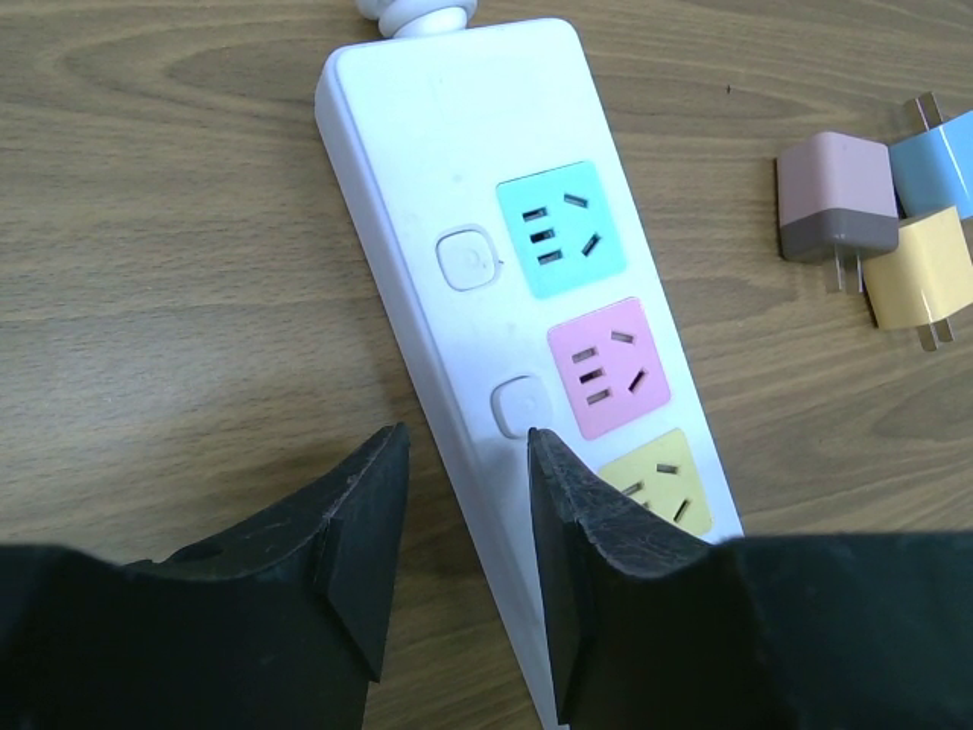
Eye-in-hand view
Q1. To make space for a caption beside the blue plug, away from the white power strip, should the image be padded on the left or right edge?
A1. right

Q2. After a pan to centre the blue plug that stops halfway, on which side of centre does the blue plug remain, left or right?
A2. right

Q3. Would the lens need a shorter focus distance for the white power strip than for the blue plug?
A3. yes

